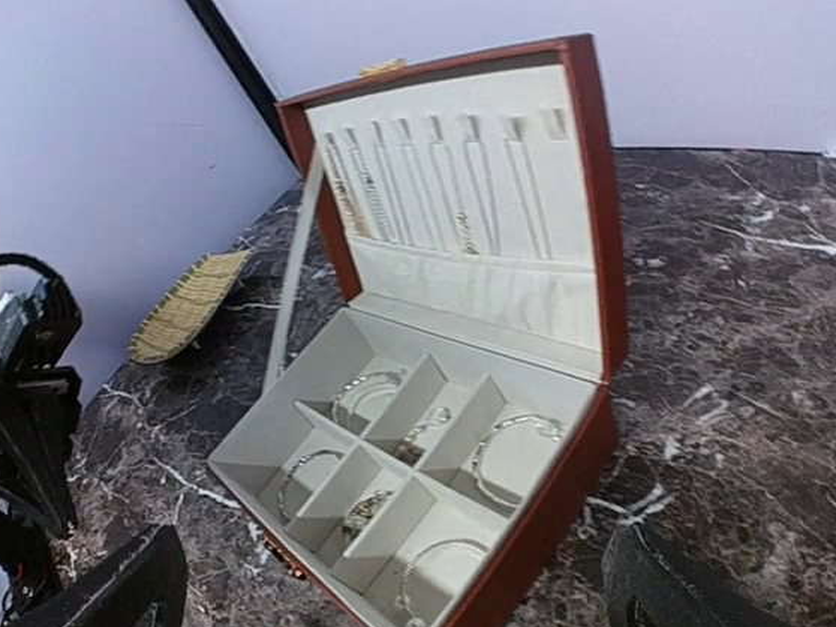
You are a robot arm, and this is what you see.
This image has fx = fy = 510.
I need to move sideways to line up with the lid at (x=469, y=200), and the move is 42 millimeters right.
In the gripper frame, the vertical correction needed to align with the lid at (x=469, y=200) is 14 millimeters up.
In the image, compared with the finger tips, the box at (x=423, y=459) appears higher.
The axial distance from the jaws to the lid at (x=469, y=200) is 222 millimeters.
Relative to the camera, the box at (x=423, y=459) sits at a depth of 300 millimeters.
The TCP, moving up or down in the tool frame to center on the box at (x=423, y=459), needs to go 129 millimeters down.
